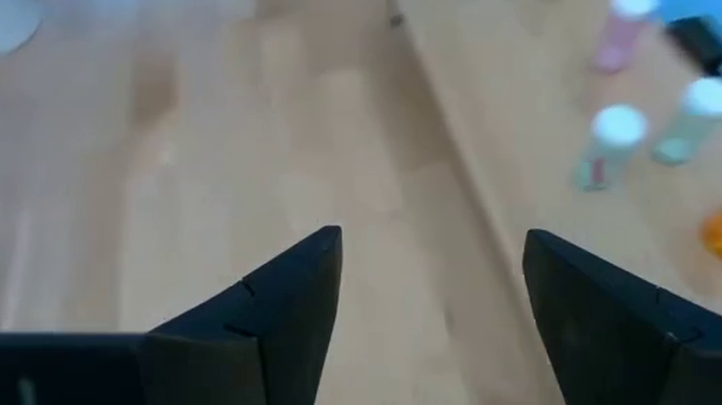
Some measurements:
Q: If the small white-capped bottle located at [618, 124] were pushed directly away from the centre of the photo, which way would it move in the image, right or left? Answer in JSON.
A: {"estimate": "right"}
Q: Where, right or left, would the small white-capped bottle located at [618, 124] be in a left-right mirrored copy of the picture? Answer in JSON.
A: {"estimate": "left"}
